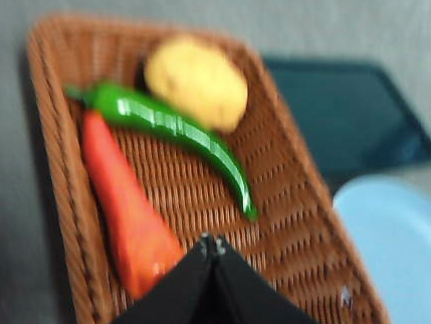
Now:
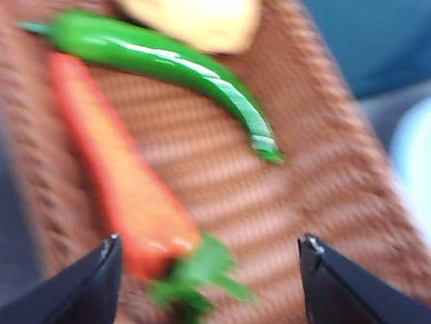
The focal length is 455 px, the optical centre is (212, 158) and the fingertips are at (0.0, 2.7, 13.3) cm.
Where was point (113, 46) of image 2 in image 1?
[134, 113]
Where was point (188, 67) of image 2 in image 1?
[190, 136]
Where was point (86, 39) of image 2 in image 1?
[113, 105]
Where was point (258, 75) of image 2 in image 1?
[244, 149]
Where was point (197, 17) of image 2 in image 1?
[202, 100]
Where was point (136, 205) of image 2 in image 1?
[138, 233]
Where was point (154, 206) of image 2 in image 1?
[152, 235]
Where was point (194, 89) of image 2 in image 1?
[193, 153]
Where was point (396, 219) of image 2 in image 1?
[350, 270]
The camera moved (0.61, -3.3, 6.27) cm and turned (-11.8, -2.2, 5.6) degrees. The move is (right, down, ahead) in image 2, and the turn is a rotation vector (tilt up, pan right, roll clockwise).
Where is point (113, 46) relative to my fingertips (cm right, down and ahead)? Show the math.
In image 1: (134, 113)
Lens distortion: small
Corrected for the turn = (134, 113) rotated by (11.8, 2.2, -5.6) degrees = (140, 23)
Parallax in x = 140 − 113 = 27 px
Pixels from centre = 140 − 212 = -72 px
Depth = (focal length × move right − pixels from centre × move ahead) ÷ parallax = (455 × 0.61 − (-72) × 6.27) ÷ 27 = (277.55 − (-451.44)) ÷ 27 = 728.99 ÷ 27 = 27.0 cm
Right of the camera = (x − centre x) × depth ÷ focal length = (113 − 212) × 27.0 ÷ 455 = -5.9 cm
Down from the camera = (y − centre y) × depth ÷ focal length = (46 − 158) × 27.0 ÷ 455 = -6.6 cm
Offset = (right, down, depth) − fingertips = (-5.9, -6.6, 27.0) − (0.0, 2.7, 13.3) = (-5.9, -9.3, 13.7) cm
Between the fingers? no
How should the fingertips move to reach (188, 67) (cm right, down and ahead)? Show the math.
In image 1: (190, 136)
Lens distortion: small
Corrected for the turn = (190, 136) rotated by (11.8, 2.2, -5.6) degrees = (200, 41)
Parallax in y = 41 − 67 = -26 px
Pixels from centre = 41 − 158 = -117 px
Depth = (focal length × move down − pixels from centre × move ahead) ÷ parallax = (455 × (-3.3) − (-117) × 6.27) ÷ (-26) = (-1501.5 − (-733.59)) ÷ (-26) = -767.91 ÷ (-26) = 29.5 cm
Right of the camera = (x − centre x) × depth ÷ focal length = (188 − 212) × 29.5 ÷ 455 = -1.6 cm
Down from the camera = (y − centre y) × depth ÷ focal length = (67 − 158) × 29.5 ÷ 455 = -5.9 cm
Offset = (right, down, depth) − fingertips = (-1.6, -5.9, 29.5) − (0.0, 2.7, 13.3) = (-1.6, -8.6, 16.2) cm
Between the fingers? no
